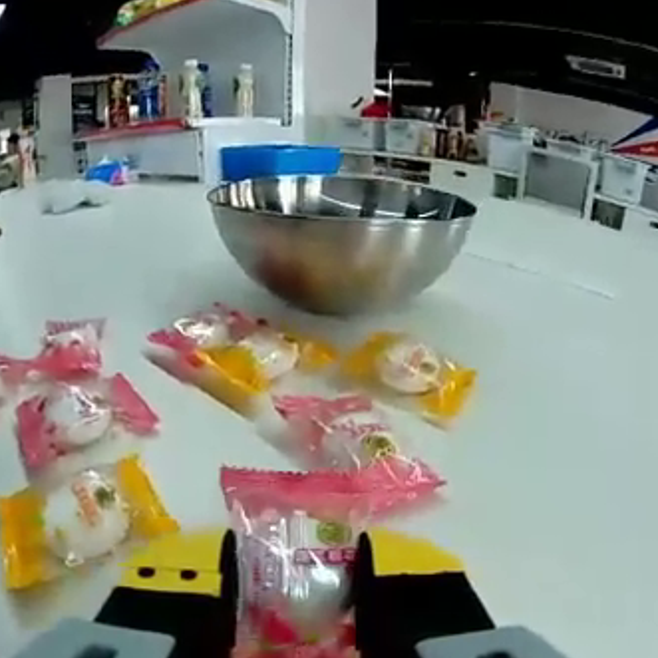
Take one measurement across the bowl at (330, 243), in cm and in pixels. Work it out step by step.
Actual span ≈ 15.5 cm
Edge pixels: (225, 244), (462, 244)
Apparent span = 462 - 225 = 237 px
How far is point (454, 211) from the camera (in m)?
0.312
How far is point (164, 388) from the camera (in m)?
0.232
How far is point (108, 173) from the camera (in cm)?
106.5
